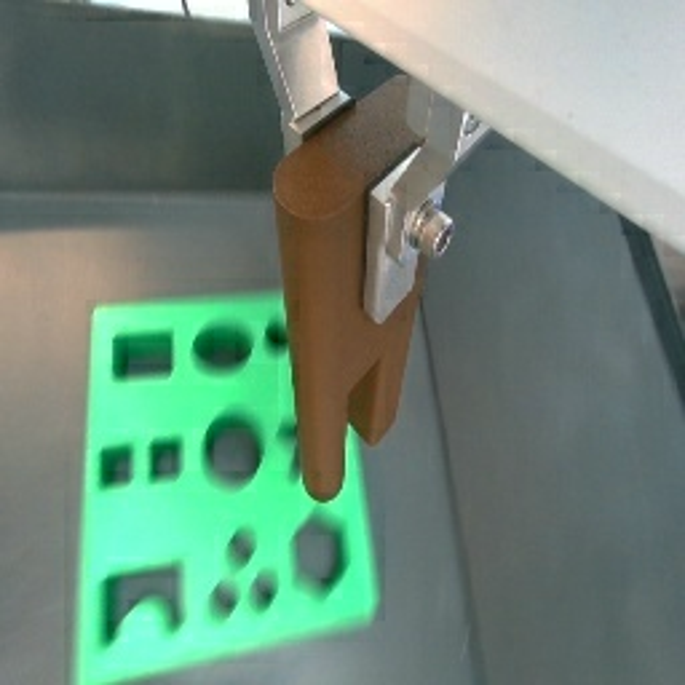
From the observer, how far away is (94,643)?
12.10 inches

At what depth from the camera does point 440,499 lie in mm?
445

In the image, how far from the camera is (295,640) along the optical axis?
14.92 inches

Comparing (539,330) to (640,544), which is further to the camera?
(539,330)

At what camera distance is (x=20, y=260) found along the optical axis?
0.424 m

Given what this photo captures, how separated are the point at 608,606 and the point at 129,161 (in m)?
0.555

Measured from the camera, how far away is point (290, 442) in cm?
37.9

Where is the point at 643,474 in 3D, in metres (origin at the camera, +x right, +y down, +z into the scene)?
(0.258, 0.083, 0.345)

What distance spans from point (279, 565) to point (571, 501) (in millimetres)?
263

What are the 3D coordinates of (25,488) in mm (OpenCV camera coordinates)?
(-276, 98, 368)

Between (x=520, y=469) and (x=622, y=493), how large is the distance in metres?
0.083

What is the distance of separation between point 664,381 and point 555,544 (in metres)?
0.140

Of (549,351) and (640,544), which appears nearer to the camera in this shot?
(640,544)

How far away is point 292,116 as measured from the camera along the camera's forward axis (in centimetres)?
13.1

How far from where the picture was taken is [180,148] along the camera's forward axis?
1.467 feet

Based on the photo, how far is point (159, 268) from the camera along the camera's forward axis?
1.486 ft

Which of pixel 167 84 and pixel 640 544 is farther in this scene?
pixel 167 84
